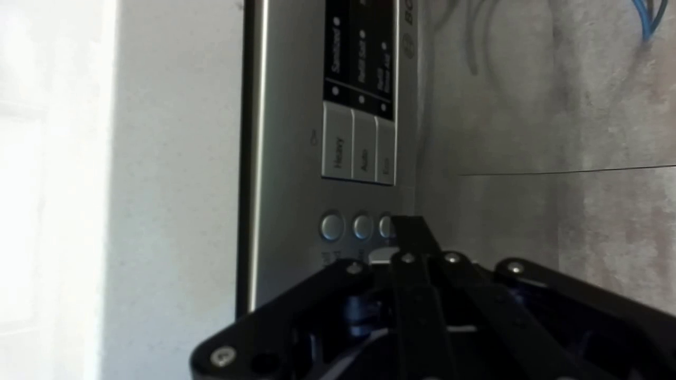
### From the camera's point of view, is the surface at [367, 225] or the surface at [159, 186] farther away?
surface at [367, 225]

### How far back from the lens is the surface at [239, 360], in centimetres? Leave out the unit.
8

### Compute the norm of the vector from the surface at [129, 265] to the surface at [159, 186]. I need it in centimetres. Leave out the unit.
2

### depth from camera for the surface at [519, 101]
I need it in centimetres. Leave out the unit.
86

